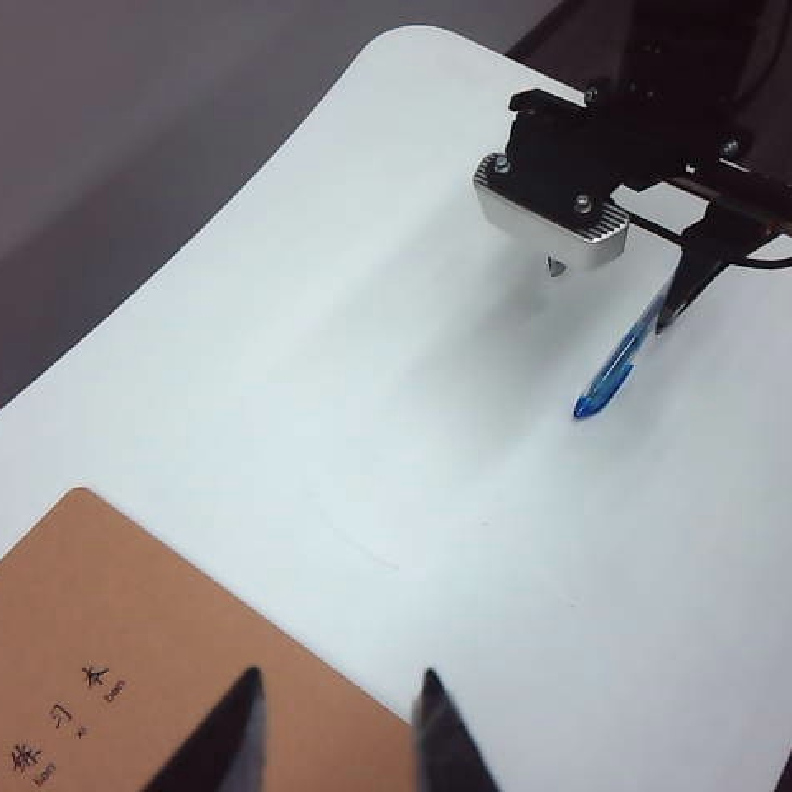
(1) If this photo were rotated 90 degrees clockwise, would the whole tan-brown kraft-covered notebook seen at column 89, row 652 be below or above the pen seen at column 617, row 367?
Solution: above
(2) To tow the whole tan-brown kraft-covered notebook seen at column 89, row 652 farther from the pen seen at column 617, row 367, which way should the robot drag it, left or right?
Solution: left
